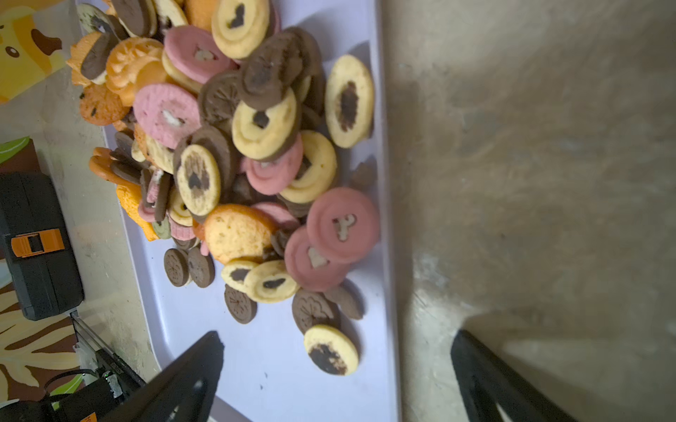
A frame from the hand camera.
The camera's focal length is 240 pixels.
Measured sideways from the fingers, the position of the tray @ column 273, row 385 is 4.5 centimetres to the left.
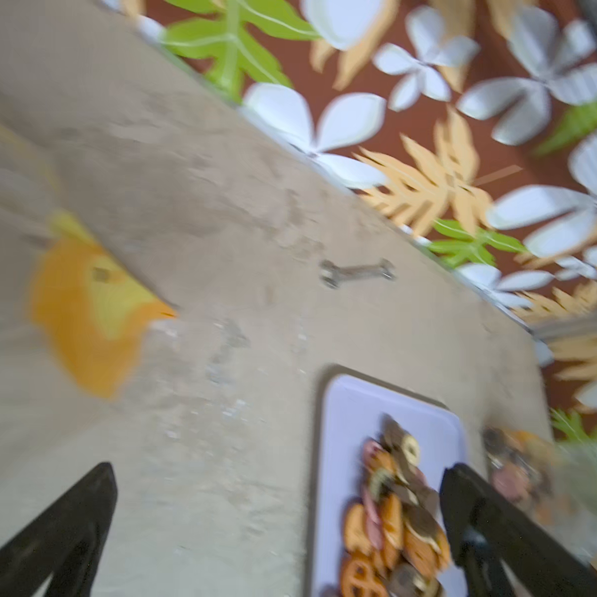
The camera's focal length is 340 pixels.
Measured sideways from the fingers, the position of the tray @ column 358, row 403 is 8.7 centimetres to the right.
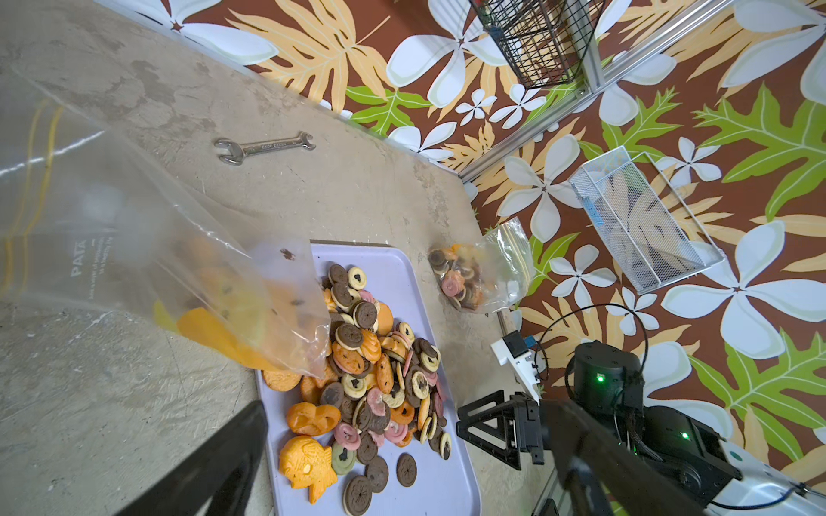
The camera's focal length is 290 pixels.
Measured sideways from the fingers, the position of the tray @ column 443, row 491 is 4.2 centimetres to the right.
